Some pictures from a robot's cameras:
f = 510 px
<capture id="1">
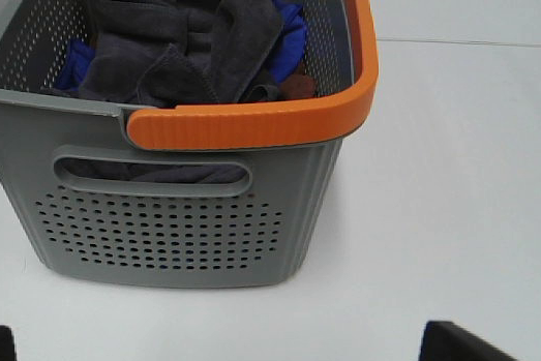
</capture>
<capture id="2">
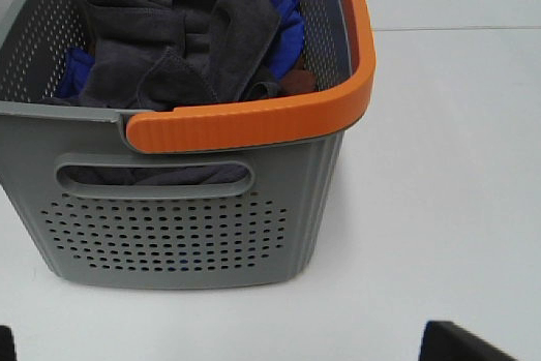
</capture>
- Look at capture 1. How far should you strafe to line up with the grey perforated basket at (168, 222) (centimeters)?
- left: 3.0 cm
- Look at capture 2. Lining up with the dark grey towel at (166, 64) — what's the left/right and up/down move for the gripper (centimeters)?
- left: 3.8 cm and up: 4.6 cm
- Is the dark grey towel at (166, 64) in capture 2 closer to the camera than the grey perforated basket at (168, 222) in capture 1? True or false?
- false
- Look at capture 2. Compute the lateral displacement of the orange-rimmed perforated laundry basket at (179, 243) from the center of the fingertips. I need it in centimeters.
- left: 2.4 cm
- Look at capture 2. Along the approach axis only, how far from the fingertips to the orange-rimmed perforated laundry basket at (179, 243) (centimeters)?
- 23.5 cm
